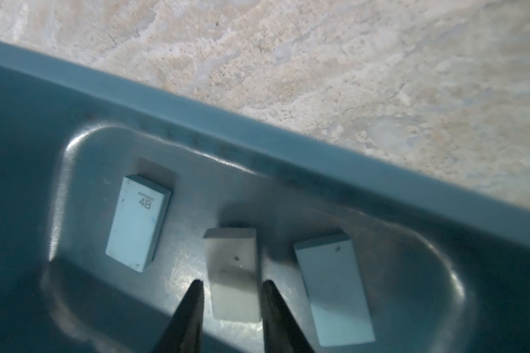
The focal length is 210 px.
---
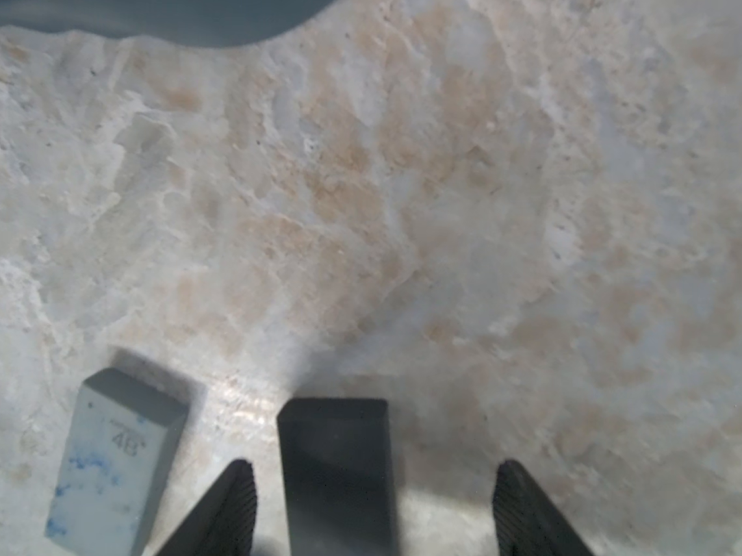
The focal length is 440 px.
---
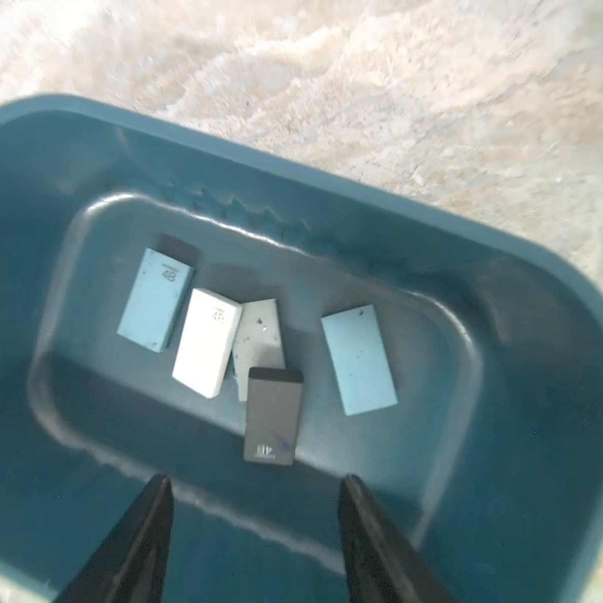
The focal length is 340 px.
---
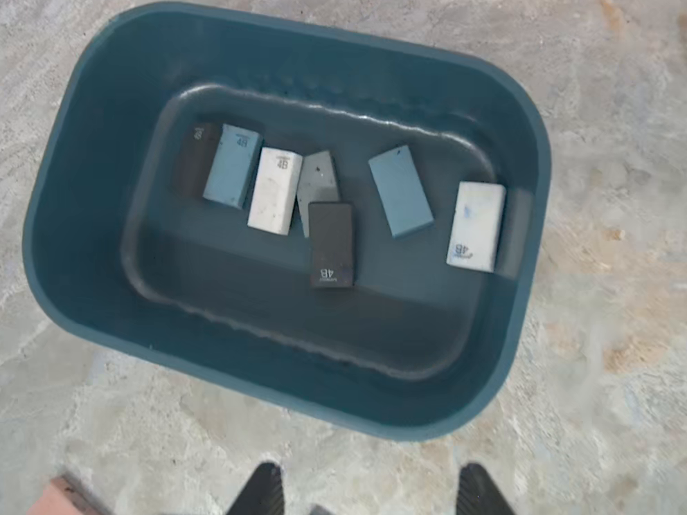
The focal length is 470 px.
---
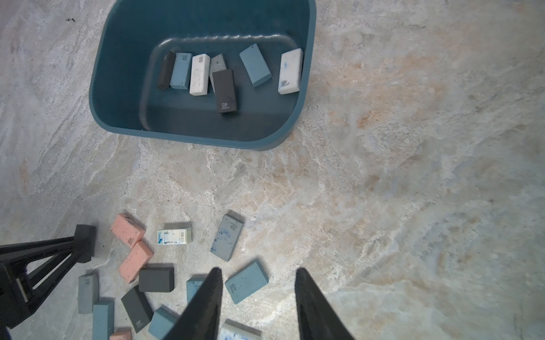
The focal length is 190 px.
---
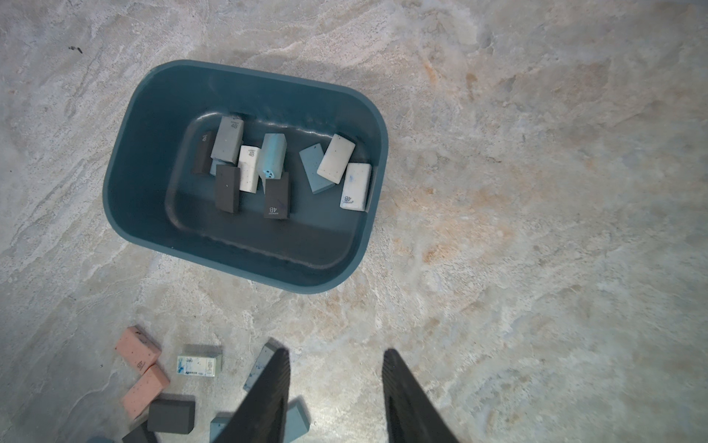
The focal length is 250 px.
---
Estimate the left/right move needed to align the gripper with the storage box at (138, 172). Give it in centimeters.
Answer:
20.2 centimeters to the left
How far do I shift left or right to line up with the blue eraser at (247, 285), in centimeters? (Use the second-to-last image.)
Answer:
1.5 centimeters to the left
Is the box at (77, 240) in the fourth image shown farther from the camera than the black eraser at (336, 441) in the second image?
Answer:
yes
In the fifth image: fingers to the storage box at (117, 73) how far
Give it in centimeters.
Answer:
roughly 28.6 centimeters
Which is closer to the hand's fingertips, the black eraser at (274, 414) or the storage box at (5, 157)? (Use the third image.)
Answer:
the black eraser
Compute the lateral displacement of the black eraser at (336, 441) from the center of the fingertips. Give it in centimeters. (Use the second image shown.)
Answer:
1.0 centimeters to the left
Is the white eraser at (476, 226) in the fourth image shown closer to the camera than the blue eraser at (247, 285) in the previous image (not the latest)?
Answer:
no
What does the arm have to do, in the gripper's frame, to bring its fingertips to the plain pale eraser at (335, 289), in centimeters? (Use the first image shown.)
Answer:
4.4 centimeters to the right, 0.2 centimeters up, 0.0 centimeters forward
